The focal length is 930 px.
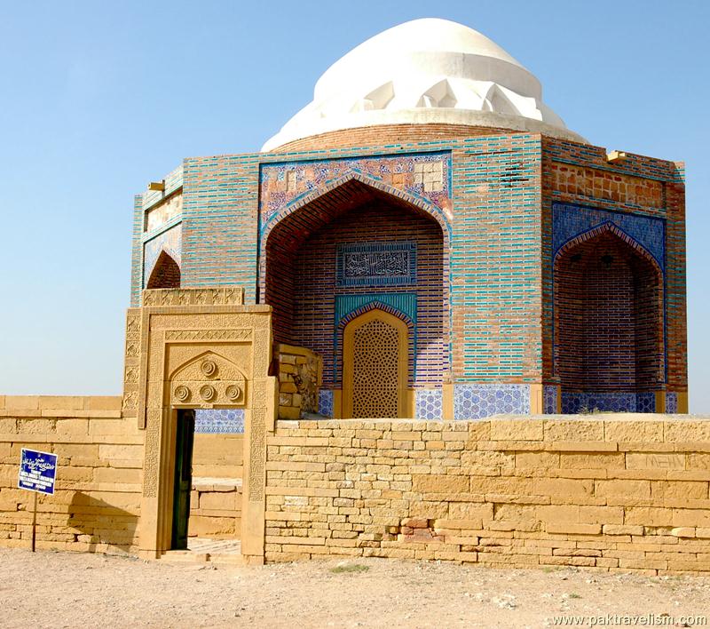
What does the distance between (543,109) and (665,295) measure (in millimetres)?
3727

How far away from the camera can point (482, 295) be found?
1118 centimetres

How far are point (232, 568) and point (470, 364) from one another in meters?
4.45

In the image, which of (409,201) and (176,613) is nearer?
(176,613)

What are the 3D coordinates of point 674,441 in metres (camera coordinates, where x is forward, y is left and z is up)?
(6.75, -2.33, -0.92)

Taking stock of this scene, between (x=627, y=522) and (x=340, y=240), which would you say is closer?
(x=627, y=522)

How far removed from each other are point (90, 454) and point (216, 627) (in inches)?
117

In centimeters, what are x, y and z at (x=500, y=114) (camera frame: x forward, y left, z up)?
(1293, -203, 280)

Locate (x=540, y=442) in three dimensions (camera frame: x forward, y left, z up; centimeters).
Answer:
(700, -141, -97)

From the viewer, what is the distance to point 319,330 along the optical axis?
12602 millimetres

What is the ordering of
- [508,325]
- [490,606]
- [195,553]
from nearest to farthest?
[490,606], [195,553], [508,325]

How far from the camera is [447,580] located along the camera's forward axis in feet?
21.8

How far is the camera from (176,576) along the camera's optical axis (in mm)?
7297

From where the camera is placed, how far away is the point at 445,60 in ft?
45.8

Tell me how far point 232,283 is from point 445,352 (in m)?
2.92

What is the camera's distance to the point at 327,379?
12359 mm

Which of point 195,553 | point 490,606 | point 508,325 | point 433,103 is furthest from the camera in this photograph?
point 433,103

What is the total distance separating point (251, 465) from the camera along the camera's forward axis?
25.3 feet

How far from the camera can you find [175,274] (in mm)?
14422

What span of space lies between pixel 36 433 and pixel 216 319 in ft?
6.54

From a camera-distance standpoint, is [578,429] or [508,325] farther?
[508,325]

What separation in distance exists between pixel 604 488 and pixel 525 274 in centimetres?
463

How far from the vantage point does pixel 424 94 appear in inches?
526
